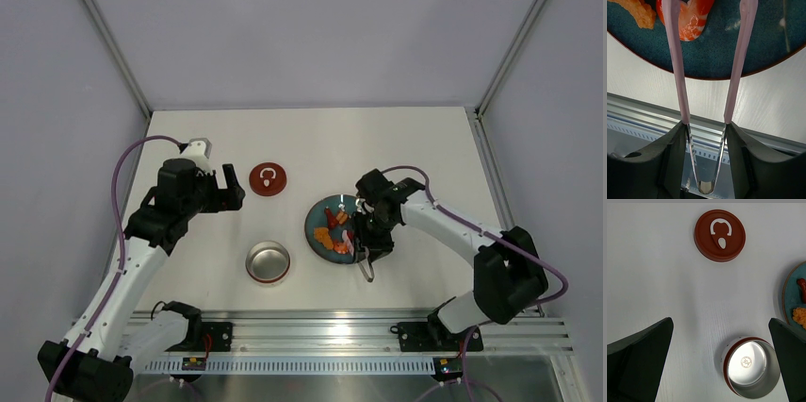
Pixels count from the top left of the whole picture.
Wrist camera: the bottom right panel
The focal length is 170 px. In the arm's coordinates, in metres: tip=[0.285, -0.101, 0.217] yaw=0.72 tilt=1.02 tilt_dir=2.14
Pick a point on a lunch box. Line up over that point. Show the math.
Lunch box: pixel (751, 368)
Where the gripper would land: (699, 322)
Gap right in the image ≈ 0.116 m
Gap up in the image ≈ -0.097 m
Image right, in the arm's axes = (cos(yaw), sin(yaw)) = (cos(0.72), sin(0.72)) = (0.752, 0.659)
Image up, in the arm's axes = (-sin(yaw), cos(yaw)) = (-0.659, 0.752)
Move = gap right × image right + gap up × image up = 0.116 × (0.752, 0.659) + (-0.097) × (-0.659, 0.752) = (0.151, 0.004) m
Goal = tip + move = (0.285, -0.101) + (0.151, 0.004) = (0.436, -0.097) m
Length of the move = √(0.151² + 0.004²) = 0.151 m
Lined up before moving (within 0.02 m)? 0.151 ≥ 0.02, so no
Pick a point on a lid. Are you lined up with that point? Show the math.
Lid: pixel (719, 235)
Where the gripper would land: (699, 322)
Gap right in the image ≈ 0.037 m
Gap up in the image ≈ 0.188 m
Image right, in the arm's axes = (cos(yaw), sin(yaw)) = (cos(0.72), sin(0.72)) = (0.752, 0.659)
Image up, in the arm's axes = (-sin(yaw), cos(yaw)) = (-0.659, 0.752)
Move = gap right × image right + gap up × image up = 0.037 × (0.752, 0.659) + 0.188 × (-0.659, 0.752) = (-0.096, 0.166) m
Goal = tip + move = (0.285, -0.101) + (-0.096, 0.166) = (0.189, 0.065) m
Length of the move = √((-0.096)² + 0.166²) = 0.192 m
Lined up (within 0.02 m)? 0.192 ≥ 0.02, so no
